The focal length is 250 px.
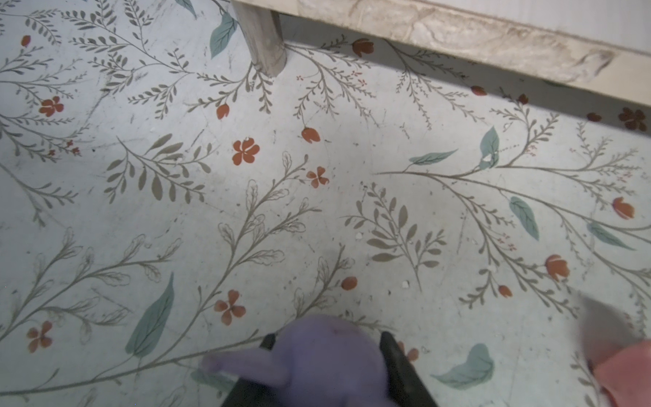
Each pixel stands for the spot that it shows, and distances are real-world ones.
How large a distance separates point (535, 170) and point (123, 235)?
0.23 m

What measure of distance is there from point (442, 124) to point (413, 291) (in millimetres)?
94

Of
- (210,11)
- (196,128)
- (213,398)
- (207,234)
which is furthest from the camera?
(210,11)

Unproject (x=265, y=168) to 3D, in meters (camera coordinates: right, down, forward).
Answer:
(-0.034, -0.018, 0.140)

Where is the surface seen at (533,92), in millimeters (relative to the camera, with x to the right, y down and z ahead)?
(132, -66, 156)

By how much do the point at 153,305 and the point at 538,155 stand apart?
0.720 ft

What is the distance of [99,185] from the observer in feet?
0.45

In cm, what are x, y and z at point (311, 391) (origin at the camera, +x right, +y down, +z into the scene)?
(-0.4, 4.7, 6.5)

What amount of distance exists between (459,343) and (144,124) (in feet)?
0.67

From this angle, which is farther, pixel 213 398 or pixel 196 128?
pixel 196 128

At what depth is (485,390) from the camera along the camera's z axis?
0.10m

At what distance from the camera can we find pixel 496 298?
0.12 metres

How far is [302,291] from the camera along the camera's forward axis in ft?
0.39

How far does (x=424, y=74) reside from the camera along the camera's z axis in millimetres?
162

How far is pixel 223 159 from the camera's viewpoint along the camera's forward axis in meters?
0.14

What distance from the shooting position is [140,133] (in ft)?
0.49

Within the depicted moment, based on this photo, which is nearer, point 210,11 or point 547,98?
point 547,98

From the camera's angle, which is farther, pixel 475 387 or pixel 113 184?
pixel 113 184

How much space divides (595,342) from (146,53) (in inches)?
11.64

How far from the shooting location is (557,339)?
0.11 m

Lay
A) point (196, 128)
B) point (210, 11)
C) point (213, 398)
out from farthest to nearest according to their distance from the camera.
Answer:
point (210, 11), point (196, 128), point (213, 398)

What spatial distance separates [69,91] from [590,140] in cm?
32.3

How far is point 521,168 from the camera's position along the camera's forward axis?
139 millimetres
